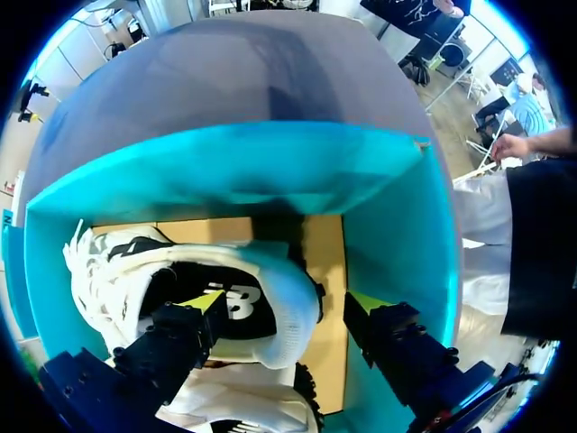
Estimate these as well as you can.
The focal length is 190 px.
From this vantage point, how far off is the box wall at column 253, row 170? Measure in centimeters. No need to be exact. ~9 centimeters
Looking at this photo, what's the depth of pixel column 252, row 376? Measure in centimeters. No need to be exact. ~15 centimeters
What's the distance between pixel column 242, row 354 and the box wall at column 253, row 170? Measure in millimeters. ~105 millimeters
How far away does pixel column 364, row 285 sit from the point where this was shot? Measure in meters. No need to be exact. ~0.15 meters
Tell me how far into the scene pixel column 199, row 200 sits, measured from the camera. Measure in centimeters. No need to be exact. ~13 centimeters
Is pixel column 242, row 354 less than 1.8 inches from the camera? no
